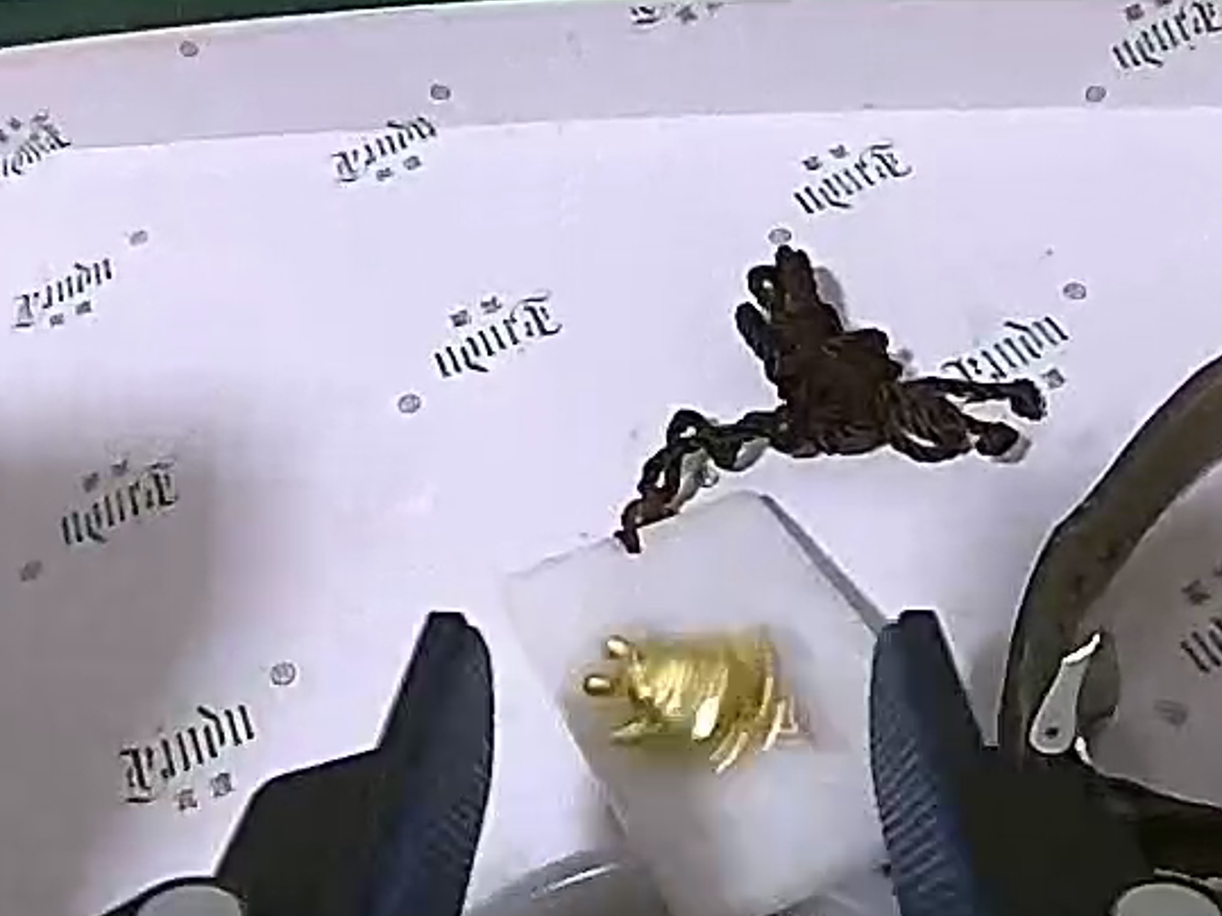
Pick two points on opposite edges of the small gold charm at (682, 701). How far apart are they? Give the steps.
Real span ≈ 1.9 cm
Opposite edges: (611, 704), (790, 698)
Span in pixels = sqrt((790 - 611)^2 + (704 - 698)^2) = 179 px
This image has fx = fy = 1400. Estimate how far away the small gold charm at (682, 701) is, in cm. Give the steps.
Distance from the camera = focal length * real span / span in pixels = 1400 * 1.9 / 179 = 14.9 cm
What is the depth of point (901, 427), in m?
0.180
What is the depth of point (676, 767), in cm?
13.8
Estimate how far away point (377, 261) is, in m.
0.213
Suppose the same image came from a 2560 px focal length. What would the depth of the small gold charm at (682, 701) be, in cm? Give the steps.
Distance from the camera = focal length * real span / span in pixels = 2560 * 1.9 / 179 = 27.2 cm
